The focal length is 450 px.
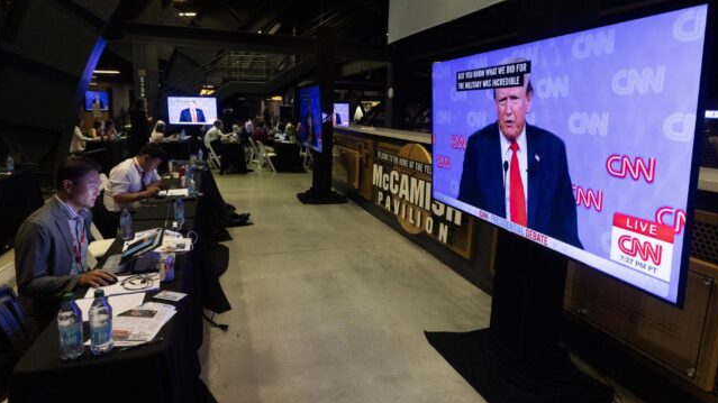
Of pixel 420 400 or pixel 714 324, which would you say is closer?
pixel 714 324

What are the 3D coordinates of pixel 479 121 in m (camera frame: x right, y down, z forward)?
(0.74, -0.49, 2.77)

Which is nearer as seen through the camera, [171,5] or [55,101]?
[55,101]

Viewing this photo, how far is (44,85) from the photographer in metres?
7.48

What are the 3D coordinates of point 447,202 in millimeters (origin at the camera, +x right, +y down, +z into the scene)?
(650, 9, 3306)

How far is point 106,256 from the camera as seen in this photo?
2.63 metres

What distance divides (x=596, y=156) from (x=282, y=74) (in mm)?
15098

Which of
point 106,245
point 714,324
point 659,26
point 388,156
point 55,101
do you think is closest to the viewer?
point 659,26

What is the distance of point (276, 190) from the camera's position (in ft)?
29.8

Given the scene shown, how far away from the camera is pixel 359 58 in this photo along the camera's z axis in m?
9.55

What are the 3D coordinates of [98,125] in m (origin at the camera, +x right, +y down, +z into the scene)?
(-7.36, -2.16, 12.74)

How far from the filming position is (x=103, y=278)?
2212 mm

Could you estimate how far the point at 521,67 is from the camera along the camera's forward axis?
2.38 metres

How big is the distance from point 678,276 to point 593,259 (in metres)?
0.39

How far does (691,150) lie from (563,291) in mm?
1281

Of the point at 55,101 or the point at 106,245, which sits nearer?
the point at 106,245

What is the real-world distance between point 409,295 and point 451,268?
2.90ft

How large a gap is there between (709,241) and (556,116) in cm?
100

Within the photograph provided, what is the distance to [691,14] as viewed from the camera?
5.12ft

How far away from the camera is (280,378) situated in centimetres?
279

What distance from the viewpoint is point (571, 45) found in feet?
6.85

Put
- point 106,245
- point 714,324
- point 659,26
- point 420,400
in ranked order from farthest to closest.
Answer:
1. point 106,245
2. point 420,400
3. point 714,324
4. point 659,26

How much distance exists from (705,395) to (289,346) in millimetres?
2402
